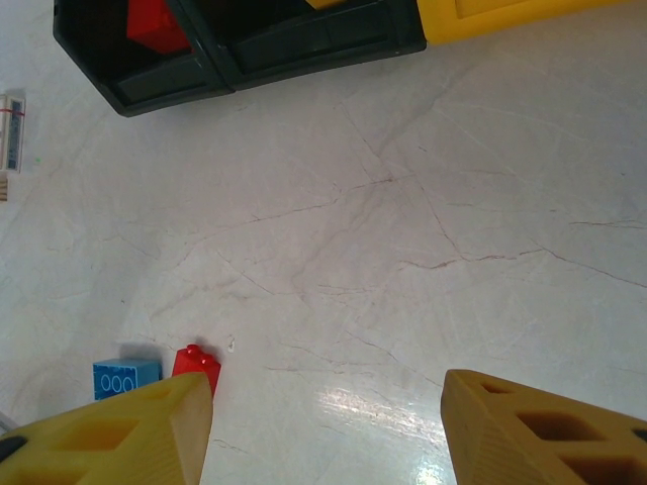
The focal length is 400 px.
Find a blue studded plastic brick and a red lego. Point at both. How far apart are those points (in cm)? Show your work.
Blue studded plastic brick: pixel (117, 376), depth ≈ 31.8 cm
Red lego: pixel (192, 359), depth ≈ 28.2 cm
Offset across the image ≈ 7.6 cm
Depth offset = 31.8 − 28.2 = 3.6 cm
Distance = √(offset across the image² + depth offset²) = √(7.6² + 3.6²) = 8.4 cm
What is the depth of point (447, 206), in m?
0.201
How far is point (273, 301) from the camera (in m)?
0.261
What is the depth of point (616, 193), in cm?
16.4
